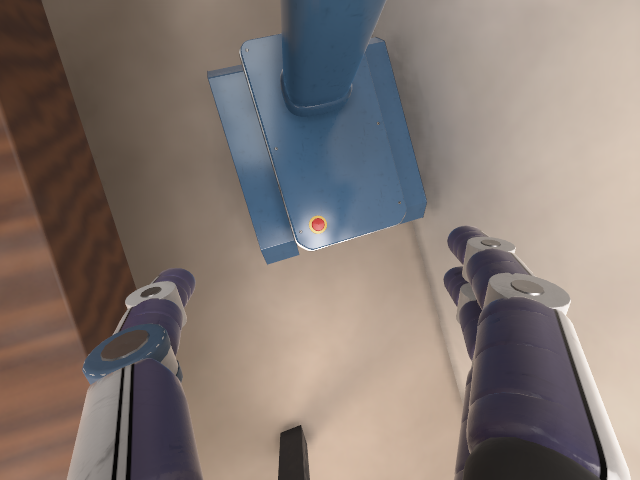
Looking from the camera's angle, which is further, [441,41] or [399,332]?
[399,332]

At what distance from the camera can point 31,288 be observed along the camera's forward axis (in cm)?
13.2

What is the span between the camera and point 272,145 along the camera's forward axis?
0.609 m

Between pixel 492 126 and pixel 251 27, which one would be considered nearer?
pixel 492 126

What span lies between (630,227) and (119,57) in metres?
1.355

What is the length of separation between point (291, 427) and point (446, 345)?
26.44 inches

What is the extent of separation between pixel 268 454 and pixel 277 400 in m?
0.198

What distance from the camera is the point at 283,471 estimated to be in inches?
28.72

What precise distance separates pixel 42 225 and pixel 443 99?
2.474ft

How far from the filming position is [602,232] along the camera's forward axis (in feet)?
1.244

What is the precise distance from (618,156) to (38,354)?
0.636m

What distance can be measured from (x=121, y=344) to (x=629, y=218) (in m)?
0.576

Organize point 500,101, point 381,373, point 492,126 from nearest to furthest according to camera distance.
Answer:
point 500,101, point 492,126, point 381,373

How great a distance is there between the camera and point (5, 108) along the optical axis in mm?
132

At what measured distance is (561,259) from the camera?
449 millimetres

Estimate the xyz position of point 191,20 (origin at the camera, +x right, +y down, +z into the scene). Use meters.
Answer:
(-0.448, -0.765, 0.838)

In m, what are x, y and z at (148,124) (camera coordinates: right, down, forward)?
(-0.587, -0.395, 0.823)

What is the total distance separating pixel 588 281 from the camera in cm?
41.7

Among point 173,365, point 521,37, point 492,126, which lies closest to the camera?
point 173,365

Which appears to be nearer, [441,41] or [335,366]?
[441,41]

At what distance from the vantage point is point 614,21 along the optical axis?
0.306m

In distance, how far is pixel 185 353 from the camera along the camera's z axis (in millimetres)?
841

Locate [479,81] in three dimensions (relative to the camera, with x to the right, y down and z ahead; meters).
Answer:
(0.334, -0.332, 0.504)
